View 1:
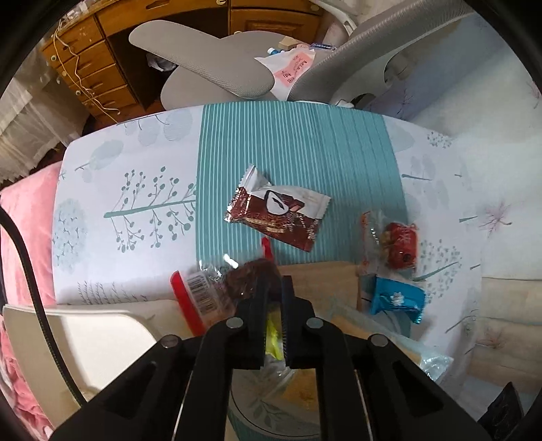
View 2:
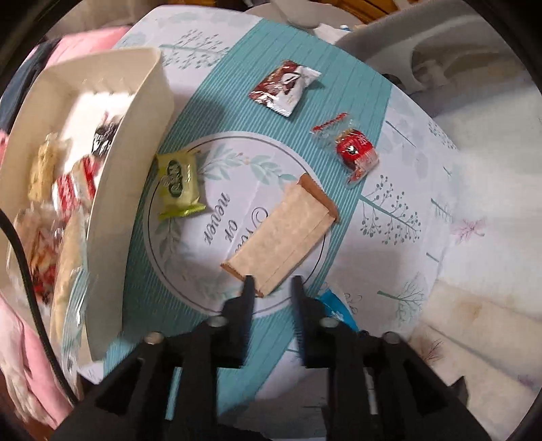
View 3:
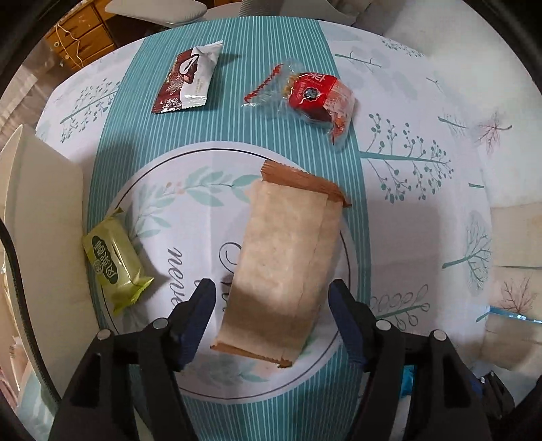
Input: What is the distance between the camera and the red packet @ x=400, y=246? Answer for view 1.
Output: 170 millimetres
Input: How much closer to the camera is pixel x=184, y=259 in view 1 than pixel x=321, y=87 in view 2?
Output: 27 millimetres
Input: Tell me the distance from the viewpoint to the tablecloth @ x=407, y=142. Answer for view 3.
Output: 141 millimetres
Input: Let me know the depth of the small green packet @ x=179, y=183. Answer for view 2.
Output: 173 millimetres
